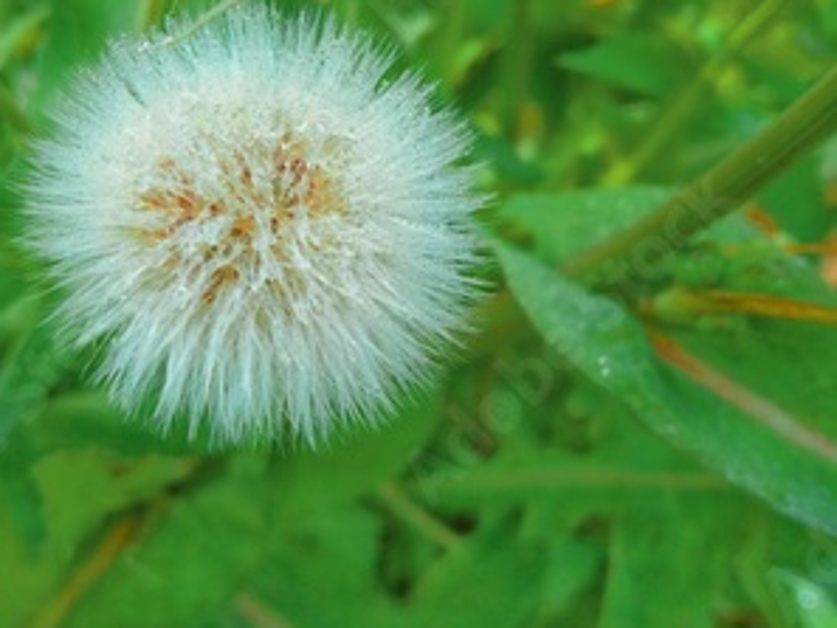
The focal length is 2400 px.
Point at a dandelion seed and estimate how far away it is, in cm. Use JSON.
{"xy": [255, 226], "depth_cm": 18.0}
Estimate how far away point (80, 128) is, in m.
0.18
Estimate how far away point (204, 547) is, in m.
0.24
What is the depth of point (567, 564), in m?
0.26
